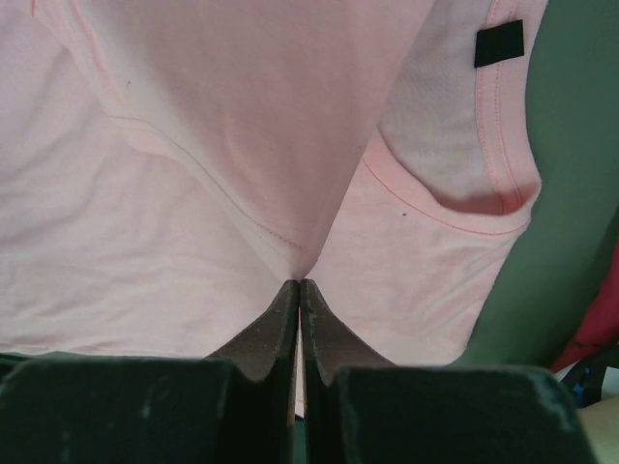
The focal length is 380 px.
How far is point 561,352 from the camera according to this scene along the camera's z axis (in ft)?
0.905

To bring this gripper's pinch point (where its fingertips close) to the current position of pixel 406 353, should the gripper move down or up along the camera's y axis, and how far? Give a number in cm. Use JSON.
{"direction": "down", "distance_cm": 7.4}

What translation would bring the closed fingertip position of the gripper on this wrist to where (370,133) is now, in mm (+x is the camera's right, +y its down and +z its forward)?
(38, -76, 59)

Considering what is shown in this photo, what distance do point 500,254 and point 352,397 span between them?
23.1cm

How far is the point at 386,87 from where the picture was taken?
0.194 metres

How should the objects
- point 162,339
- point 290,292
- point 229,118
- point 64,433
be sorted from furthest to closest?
1. point 162,339
2. point 229,118
3. point 290,292
4. point 64,433

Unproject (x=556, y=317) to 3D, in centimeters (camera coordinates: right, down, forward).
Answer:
(17.2, 5.7, 26.1)

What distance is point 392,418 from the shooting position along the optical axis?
0.101 ft

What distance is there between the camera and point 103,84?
0.216 meters

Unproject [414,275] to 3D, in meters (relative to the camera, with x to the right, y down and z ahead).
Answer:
(0.071, 0.027, 0.257)

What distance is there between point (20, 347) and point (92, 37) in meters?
0.356

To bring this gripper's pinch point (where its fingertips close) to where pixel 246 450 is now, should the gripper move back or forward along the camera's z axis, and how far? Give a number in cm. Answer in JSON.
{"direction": "back", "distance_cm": 11.0}

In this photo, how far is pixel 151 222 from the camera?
10.77 inches

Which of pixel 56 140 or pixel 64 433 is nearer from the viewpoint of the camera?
pixel 64 433

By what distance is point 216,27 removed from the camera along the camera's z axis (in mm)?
189

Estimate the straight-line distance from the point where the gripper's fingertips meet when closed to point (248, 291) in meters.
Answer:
0.155

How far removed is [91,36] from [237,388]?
23.4 centimetres

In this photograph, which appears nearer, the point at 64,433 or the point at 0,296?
the point at 64,433

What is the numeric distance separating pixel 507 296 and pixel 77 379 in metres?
0.276

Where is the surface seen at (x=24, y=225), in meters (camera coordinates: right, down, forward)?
(-0.226, -0.008, 0.298)

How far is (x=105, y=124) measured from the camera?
23.5 cm

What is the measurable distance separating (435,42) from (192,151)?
0.139 meters

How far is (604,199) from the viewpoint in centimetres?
21.0

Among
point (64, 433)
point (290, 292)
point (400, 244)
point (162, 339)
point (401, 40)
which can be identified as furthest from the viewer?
point (162, 339)

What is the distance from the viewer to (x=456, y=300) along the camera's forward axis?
0.853ft
